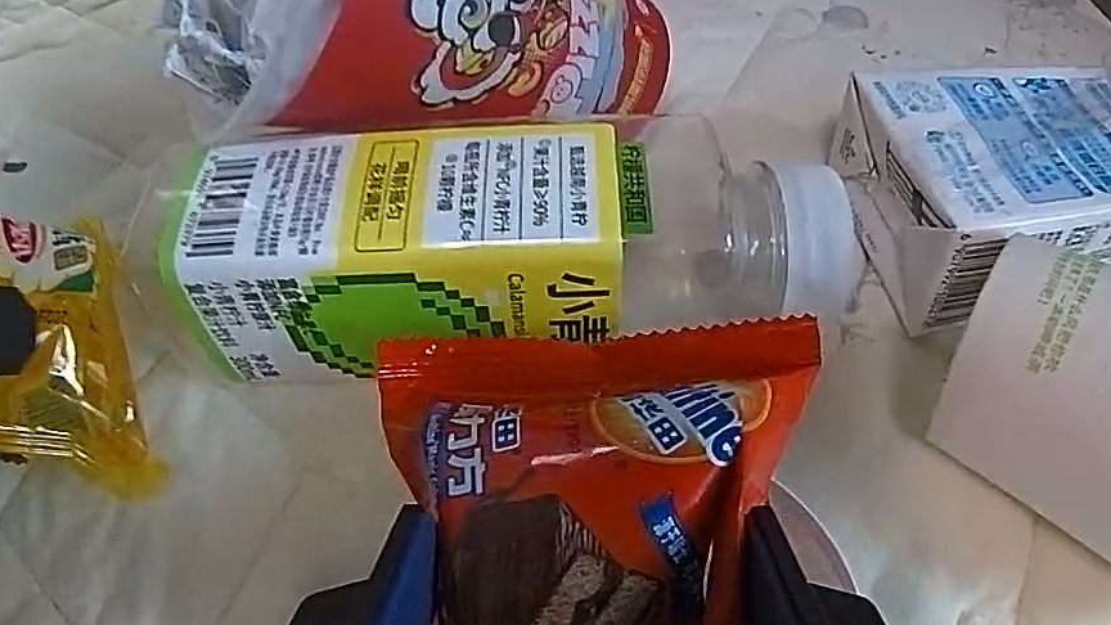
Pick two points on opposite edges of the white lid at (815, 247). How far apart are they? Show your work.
Real size ≈ 3.5 cm
Edge pixels: (802, 163), (827, 314)
Size in pixels = sqrt((827 - 802)^2 + (314 - 163)^2) = 153 px
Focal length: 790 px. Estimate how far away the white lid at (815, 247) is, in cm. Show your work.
Depth = focal length * real size / size in pixels = 790 * 3.5 / 153 = 18.1 cm
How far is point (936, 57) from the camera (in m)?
0.277
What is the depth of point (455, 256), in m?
0.154
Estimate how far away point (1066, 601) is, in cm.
15.3
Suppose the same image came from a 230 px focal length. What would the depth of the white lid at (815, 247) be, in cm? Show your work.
Depth = focal length * real size / size in pixels = 230 * 3.5 / 153 = 5.3 cm
